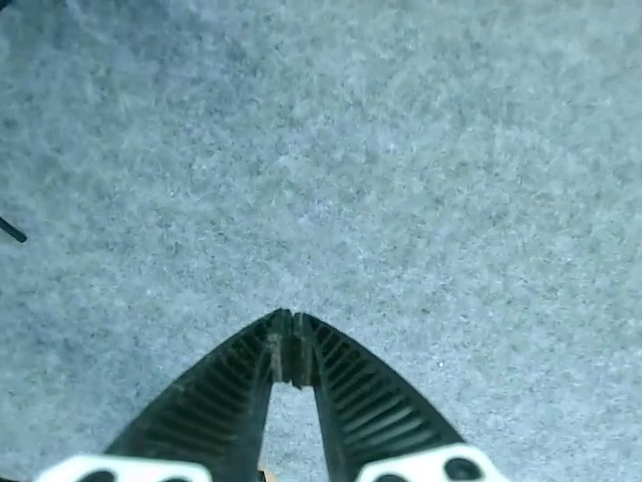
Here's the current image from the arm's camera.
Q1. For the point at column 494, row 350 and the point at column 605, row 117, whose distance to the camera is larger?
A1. the point at column 494, row 350

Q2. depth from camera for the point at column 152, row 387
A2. 22.4 centimeters

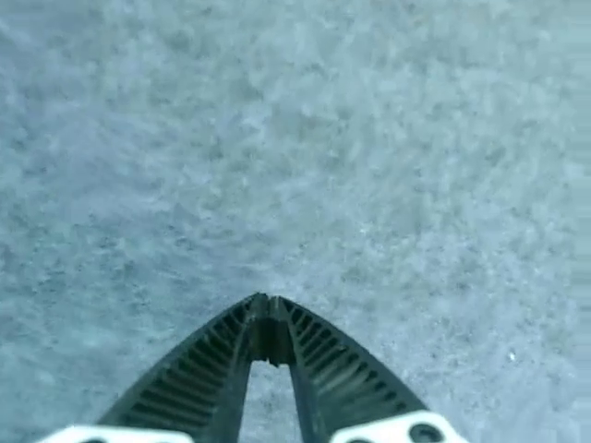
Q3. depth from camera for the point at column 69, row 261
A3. 13.5 centimeters

